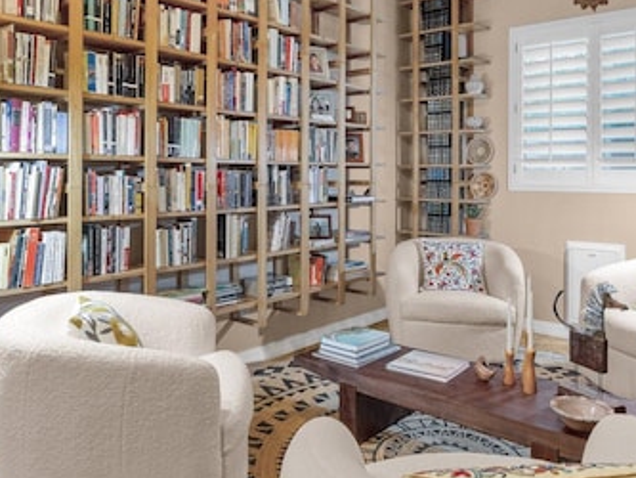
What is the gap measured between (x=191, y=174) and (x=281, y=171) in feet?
2.42

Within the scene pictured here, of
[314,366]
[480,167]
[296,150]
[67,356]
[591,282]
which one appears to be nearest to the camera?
[67,356]

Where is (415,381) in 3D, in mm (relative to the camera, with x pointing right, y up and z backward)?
(395, -557, -2422)

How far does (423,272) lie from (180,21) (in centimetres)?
216

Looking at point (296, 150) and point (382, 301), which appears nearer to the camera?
point (296, 150)

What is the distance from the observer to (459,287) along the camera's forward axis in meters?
3.85

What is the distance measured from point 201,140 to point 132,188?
53 cm

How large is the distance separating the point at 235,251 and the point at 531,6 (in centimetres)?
299

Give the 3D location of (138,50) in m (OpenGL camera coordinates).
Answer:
(-0.94, 1.00, -3.07)

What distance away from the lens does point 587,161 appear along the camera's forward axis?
14.0 feet

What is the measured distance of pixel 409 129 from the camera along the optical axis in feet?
16.9

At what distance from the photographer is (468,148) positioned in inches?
192

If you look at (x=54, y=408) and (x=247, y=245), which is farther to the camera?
(x=247, y=245)

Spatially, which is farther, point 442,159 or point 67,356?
point 442,159

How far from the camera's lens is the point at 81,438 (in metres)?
1.82

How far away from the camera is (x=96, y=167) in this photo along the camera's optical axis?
314 centimetres

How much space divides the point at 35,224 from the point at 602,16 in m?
3.90

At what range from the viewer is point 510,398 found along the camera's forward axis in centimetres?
223

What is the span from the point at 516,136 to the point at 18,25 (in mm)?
3526

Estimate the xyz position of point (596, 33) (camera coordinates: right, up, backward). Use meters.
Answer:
(2.05, 1.51, -4.09)

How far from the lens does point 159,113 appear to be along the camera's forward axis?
10.7ft

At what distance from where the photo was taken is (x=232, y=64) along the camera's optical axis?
11.3 feet

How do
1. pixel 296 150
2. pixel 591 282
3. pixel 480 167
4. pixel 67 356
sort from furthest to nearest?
1. pixel 480 167
2. pixel 296 150
3. pixel 591 282
4. pixel 67 356
